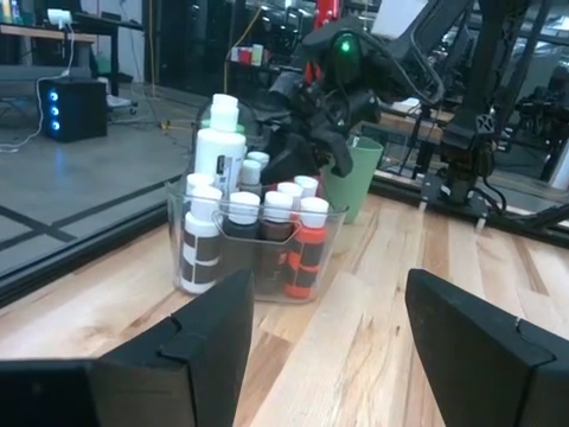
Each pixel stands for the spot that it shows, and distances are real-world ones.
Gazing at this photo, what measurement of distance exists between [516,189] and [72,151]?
374.3 centimetres

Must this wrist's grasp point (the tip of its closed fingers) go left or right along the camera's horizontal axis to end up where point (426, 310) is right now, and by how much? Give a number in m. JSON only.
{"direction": "right", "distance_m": 0.019}

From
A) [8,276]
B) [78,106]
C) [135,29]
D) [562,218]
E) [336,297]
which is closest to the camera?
[8,276]

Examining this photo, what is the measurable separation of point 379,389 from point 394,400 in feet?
0.043

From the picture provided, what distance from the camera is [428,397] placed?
298 millimetres

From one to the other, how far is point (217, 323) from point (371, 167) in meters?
0.515

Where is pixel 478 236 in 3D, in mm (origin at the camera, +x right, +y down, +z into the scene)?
(328, 39, 631)

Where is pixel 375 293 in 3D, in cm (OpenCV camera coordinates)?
(10.2, 9.0, 42.5)

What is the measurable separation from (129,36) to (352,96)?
4.619m

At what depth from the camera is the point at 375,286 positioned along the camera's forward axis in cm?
43.9

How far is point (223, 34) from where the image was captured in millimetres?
4435

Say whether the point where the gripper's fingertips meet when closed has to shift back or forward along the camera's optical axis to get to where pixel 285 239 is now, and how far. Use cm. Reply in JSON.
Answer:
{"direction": "forward", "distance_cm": 24.8}

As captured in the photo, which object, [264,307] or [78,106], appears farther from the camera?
[78,106]

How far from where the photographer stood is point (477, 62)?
0.616 meters

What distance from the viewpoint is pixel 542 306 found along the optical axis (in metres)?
0.454

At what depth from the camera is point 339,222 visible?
0.378 m

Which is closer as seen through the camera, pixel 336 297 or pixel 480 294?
pixel 336 297

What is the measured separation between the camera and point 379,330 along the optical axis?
0.367 metres

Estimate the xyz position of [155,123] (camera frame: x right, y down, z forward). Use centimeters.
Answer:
(-141.8, -99.2, 433.9)

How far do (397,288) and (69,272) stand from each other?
34.4 centimetres

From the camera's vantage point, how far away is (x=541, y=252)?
0.614 metres

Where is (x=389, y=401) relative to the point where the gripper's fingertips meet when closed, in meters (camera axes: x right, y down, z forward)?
(0.065, 0.125, 0.181)

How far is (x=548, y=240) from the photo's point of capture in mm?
653

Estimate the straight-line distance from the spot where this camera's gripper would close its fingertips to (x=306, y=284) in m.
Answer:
0.275

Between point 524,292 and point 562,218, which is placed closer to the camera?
point 524,292

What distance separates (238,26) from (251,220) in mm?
4567

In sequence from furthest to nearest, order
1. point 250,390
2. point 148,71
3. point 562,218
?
point 148,71 → point 562,218 → point 250,390
